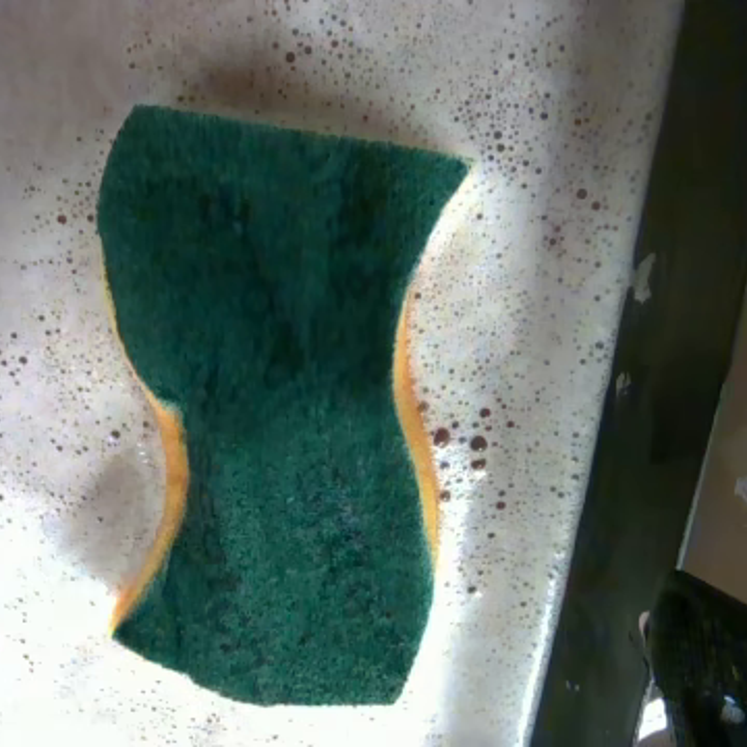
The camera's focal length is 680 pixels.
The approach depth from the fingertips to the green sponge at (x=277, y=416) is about 4 centimeters.
